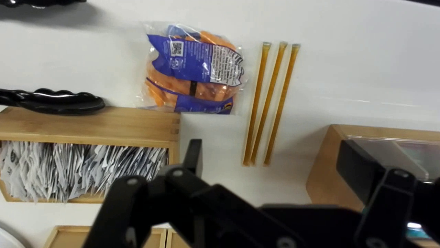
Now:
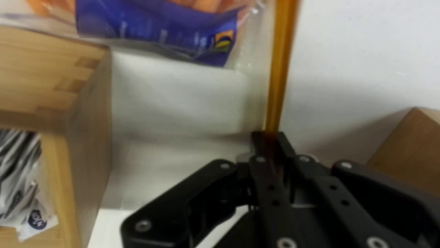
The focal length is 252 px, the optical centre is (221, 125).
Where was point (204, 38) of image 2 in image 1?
[219, 107]
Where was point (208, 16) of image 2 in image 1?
[219, 102]
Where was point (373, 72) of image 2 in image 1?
[304, 109]
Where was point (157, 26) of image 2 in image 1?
[202, 107]
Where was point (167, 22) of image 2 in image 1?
[206, 106]
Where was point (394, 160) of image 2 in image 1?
[326, 152]
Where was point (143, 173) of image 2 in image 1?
hidden
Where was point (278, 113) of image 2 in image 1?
[259, 133]
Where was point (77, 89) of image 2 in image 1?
[177, 132]
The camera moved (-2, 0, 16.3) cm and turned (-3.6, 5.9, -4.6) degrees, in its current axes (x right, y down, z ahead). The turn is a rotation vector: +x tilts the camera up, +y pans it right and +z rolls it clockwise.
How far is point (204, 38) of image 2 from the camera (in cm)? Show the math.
Match in image 1: (219, 107)
Lens distortion: small
Without the rotation = (219, 107) rotated by (3.6, -5.9, 4.6) degrees = (195, 90)
Parallax in y = 90 − 38 = 52 px
Pixels from centre = 90 − 125 = -35 px
Depth = (focal length × move down − pixels from centre × move ahead) ÷ parallax = (252 × 0 − (-35) × 16.3) ÷ 52 = (0 − (-570.5)) ÷ 52 = 570.5 ÷ 52 = 11.0 cm
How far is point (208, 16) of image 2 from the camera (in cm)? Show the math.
Match in image 1: (219, 102)
Lens distortion: small
Without the rotation = (219, 102) rotated by (3.6, -5.9, 4.6) degrees = (195, 85)
Parallax in y = 85 − 16 = 69 px
Pixels from centre = 85 − 125 = -40 px
Depth = (focal length × move down − pixels from centre × move ahead) ÷ parallax = (252 × 0 − (-40) × 16.3) ÷ 69 = (0 − (-652)) ÷ 69 = 652 ÷ 69 = 9.4 cm
